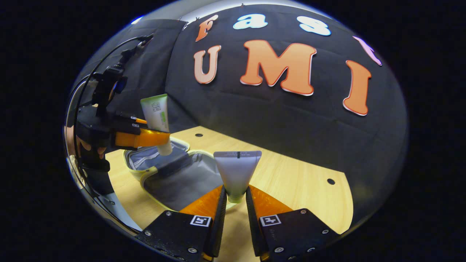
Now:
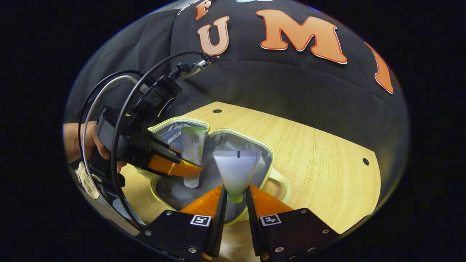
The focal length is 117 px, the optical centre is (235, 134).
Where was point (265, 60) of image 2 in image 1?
[242, 93]
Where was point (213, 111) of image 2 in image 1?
[195, 135]
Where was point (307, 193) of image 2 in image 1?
hidden
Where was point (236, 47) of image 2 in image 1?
[221, 79]
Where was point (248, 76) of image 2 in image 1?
[227, 107]
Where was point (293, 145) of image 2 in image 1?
[257, 167]
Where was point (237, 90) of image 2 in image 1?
[218, 118]
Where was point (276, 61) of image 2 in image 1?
[251, 96]
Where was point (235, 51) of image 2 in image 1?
[219, 83]
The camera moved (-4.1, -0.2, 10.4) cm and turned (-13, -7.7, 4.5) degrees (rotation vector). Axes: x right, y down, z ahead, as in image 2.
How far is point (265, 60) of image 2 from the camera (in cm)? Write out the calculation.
Same point in image 1: (242, 93)
Lens distortion: too large to triangulate
Estimated depth ~ 40.0 cm
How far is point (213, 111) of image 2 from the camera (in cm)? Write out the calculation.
Same point in image 1: (195, 135)
Lens distortion: small
Without the rotation = (195, 135) rotated by (13, 7.7, -4.5) degrees = (210, 111)
Shift in x = 210 - 213 = -3 px, too small to triangulate
Estimated depth ~ 63.5 cm
